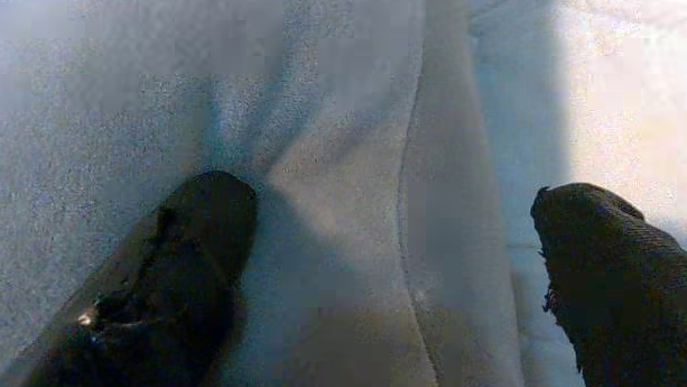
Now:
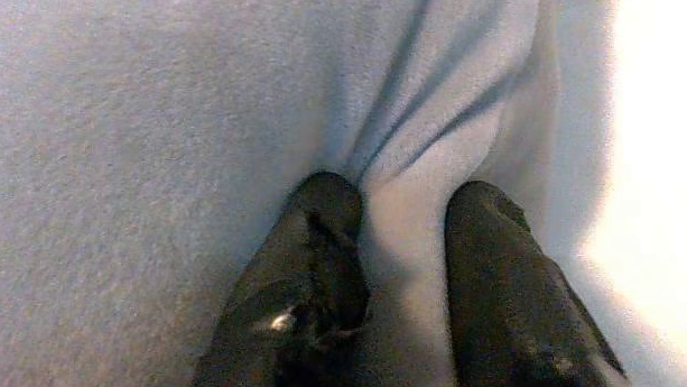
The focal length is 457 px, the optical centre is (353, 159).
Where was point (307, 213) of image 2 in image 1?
on the gripper
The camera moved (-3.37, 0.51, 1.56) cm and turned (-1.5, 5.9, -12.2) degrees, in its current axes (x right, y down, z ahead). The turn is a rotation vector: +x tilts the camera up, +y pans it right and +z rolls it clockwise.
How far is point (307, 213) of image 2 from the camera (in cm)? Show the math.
Match in image 1: it moves with the camera, so can't triangulate
Depth by eye ≈ 7.5 cm
